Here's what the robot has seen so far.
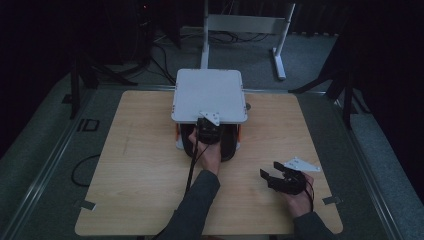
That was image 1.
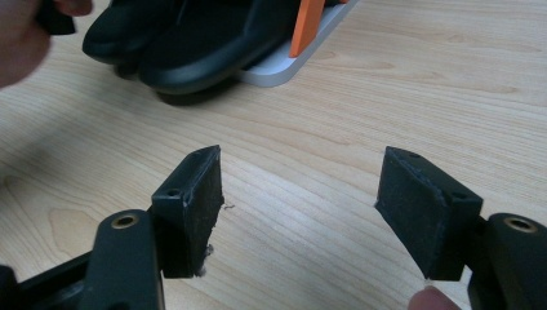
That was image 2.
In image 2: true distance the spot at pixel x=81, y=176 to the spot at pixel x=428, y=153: 23 cm.
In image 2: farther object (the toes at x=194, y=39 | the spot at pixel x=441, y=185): The toes at x=194, y=39.
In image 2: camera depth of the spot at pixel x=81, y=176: 19 cm.
